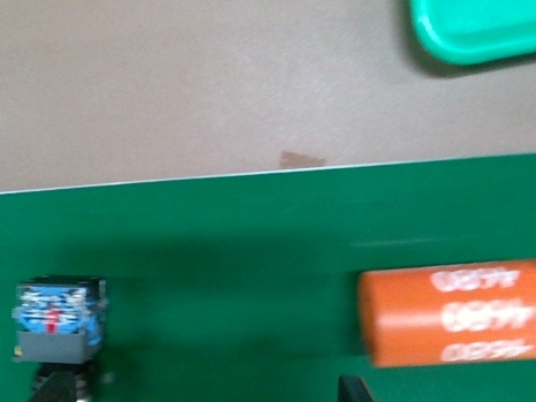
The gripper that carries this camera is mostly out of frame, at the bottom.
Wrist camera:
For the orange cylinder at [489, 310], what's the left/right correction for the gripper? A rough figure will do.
It comes to 12cm right.
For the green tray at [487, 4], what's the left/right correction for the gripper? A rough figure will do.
It comes to 16cm right.
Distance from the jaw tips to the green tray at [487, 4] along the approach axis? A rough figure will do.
Approximately 13cm.
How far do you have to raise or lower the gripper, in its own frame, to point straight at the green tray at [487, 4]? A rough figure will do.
Shift 18cm up.
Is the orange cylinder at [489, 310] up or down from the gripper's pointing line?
It's up in the gripper's frame.
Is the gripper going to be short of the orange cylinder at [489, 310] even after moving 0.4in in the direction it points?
yes
